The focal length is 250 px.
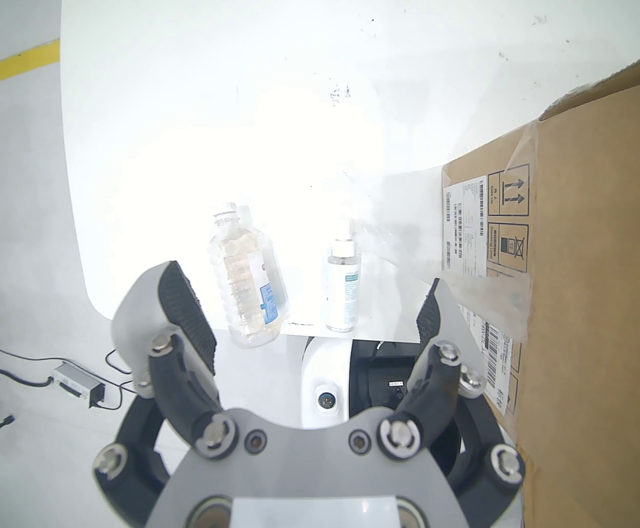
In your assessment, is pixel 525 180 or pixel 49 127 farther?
pixel 49 127

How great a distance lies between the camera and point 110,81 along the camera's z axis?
0.308 metres

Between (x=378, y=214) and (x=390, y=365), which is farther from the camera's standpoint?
(x=390, y=365)

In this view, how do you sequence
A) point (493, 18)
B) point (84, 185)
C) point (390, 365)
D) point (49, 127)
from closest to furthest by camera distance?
point (493, 18)
point (84, 185)
point (390, 365)
point (49, 127)

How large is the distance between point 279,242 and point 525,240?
25.8cm

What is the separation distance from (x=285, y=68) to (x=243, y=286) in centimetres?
26.7

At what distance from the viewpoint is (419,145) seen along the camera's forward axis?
294mm

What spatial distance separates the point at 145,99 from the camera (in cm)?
31.0

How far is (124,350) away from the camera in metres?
0.080

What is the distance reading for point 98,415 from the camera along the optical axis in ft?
3.956

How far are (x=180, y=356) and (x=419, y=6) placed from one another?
0.406 meters

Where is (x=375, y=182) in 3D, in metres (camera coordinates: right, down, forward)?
(0.068, -0.101, 0.307)

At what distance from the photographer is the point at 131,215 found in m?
0.344

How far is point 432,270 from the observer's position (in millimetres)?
321

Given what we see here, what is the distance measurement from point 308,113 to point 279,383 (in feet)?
3.474

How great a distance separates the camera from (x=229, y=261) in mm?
279

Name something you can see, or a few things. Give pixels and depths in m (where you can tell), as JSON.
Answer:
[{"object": "clear water bottle", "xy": [248, 283]}, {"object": "white spray bottle", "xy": [342, 288], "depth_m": 0.299}, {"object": "box", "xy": [582, 252]}]

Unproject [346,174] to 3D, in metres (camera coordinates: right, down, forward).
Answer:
(0.034, -0.112, 0.309)
